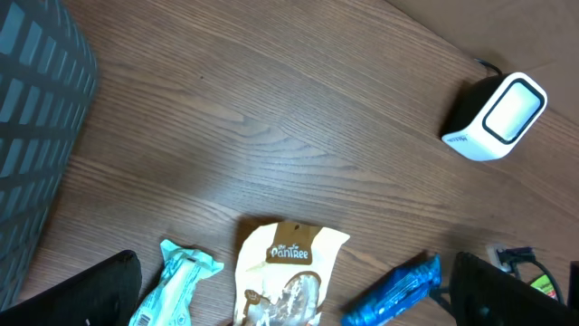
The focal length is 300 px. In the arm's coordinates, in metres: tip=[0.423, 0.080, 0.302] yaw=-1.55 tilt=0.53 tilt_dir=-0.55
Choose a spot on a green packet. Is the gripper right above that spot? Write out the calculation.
Green packet: pixel (192, 266)
Spot straight below the gripper: (219, 184)
Gap right in the image ≈ -0.034 m
Gap up in the image ≈ -0.092 m
Image right, in the arm's axes = (cos(yaw), sin(yaw)) = (cos(-1.55), sin(-1.55)) = (0.021, -1.000)
Image up, in the arm's axes = (-sin(yaw), cos(yaw)) = (1.000, 0.021)
Move = gap right · image right + gap up · image up = -0.034 · (0.021, -1.000) + (-0.092) · (1.000, 0.021) = (-0.093, 0.032) m
Target = tip + move = (0.423, 0.080) + (-0.093, 0.032) = (0.330, 0.112) m
Length of the move = √((-0.093)² + 0.032²) = 0.098 m
Lined up (within 0.02 m)? 0.098 ≥ 0.02, so no
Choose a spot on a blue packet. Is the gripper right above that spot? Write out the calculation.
Blue packet: pixel (396, 294)
Spot straight below the gripper: (219, 184)
Gap right in the image ≈ 0.262 m
Gap up in the image ≈ -0.169 m
Image right, in the arm's axes = (cos(yaw), sin(yaw)) = (cos(-1.55), sin(-1.55)) = (0.021, -1.000)
Image up, in the arm's axes = (-sin(yaw), cos(yaw)) = (1.000, 0.021)
Move = gap right · image right + gap up · image up = 0.262 · (0.021, -1.000) + (-0.169) · (1.000, 0.021) = (-0.163, -0.266) m
Target = tip + move = (0.423, 0.080) + (-0.163, -0.266) = (0.260, -0.186) m
Length of the move = √((-0.163)² + (-0.266)²) = 0.312 m
Lined up (within 0.02 m)? 0.312 ≥ 0.02, so no
